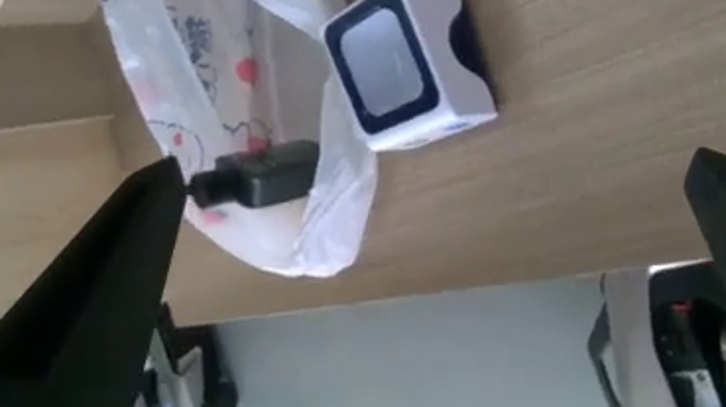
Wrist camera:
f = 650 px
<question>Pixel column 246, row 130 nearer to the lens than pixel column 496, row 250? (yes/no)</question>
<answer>no</answer>
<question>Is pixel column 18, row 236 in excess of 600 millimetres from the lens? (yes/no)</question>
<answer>yes</answer>
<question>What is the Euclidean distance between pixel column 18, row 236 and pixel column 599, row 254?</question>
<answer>The distance of pixel column 18, row 236 from pixel column 599, row 254 is about 766 millimetres.</answer>
